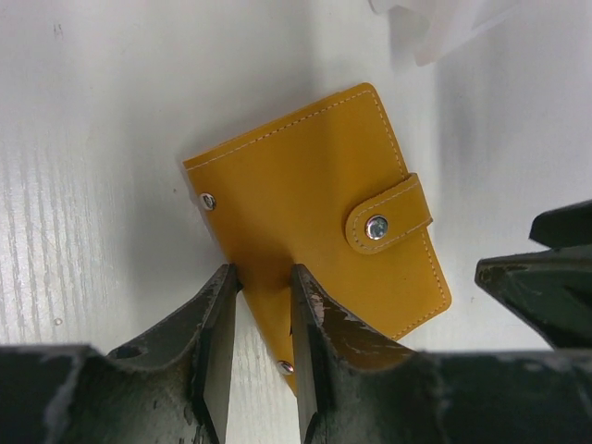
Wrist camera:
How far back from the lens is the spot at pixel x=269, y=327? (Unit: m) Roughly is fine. 0.15 m
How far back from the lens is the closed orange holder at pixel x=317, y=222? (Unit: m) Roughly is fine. 0.15 m
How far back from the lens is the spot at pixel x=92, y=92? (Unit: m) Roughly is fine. 0.13 m
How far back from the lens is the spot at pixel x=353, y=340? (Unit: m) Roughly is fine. 0.08 m
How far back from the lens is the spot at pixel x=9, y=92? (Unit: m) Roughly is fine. 0.12 m
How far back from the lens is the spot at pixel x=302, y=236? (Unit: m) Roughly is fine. 0.15 m
